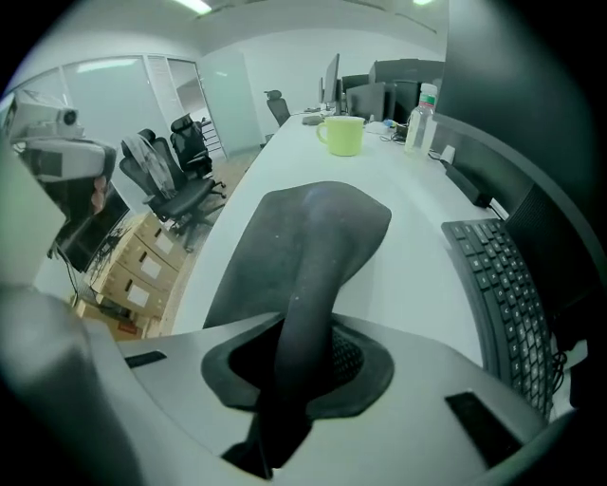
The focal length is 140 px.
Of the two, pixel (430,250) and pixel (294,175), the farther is pixel (294,175).
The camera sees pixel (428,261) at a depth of 5 inches.
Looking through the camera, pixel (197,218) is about 50 inches away.
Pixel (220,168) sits 101 inches from the camera.
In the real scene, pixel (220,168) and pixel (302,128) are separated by 108 inches, point to point.
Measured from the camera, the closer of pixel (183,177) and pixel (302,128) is pixel (302,128).
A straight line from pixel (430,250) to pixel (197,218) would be 66 inches long.
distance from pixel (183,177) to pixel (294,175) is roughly 62 inches
